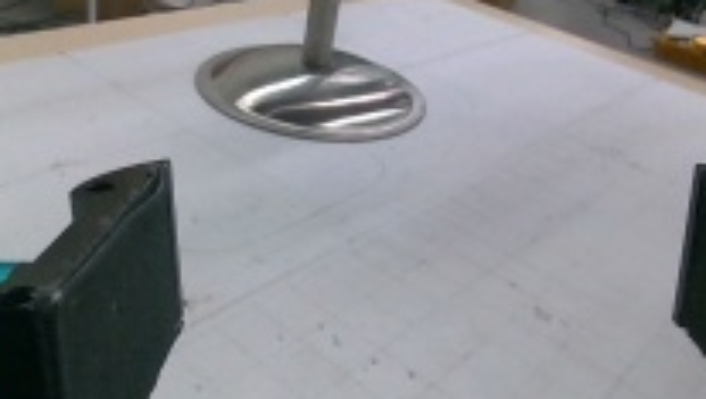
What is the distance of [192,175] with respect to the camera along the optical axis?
36.6 centimetres

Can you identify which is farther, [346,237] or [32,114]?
[32,114]

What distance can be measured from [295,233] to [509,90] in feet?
0.868

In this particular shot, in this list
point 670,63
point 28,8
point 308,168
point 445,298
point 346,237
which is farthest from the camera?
point 670,63

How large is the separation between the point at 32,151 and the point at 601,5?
344.8 centimetres

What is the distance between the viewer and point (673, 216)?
407 millimetres

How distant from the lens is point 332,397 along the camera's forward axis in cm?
25.4

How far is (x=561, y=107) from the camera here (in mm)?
523

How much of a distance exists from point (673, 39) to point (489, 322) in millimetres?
2776

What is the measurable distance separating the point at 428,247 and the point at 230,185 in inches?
3.97

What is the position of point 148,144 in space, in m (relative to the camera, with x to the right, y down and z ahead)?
(-0.107, -0.029, 0.386)

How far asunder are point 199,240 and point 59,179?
0.080 meters

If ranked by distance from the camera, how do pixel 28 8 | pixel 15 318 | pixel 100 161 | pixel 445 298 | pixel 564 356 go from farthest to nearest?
pixel 28 8 > pixel 100 161 > pixel 445 298 > pixel 564 356 > pixel 15 318

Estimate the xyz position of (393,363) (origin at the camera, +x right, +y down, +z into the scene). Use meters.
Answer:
(0.015, 0.060, 0.274)

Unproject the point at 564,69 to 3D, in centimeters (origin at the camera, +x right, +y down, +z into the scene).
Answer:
(17.3, -10.6, 60.2)

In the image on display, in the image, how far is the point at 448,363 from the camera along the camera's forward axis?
278 mm

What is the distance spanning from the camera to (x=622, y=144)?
0.484m

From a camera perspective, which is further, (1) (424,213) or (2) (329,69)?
(2) (329,69)

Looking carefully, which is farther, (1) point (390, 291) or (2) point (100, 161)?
(2) point (100, 161)

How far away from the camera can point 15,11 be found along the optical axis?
2.221 metres

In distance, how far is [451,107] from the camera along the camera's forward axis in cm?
49.2

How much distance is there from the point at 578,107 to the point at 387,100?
0.498ft

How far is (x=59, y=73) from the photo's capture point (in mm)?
443
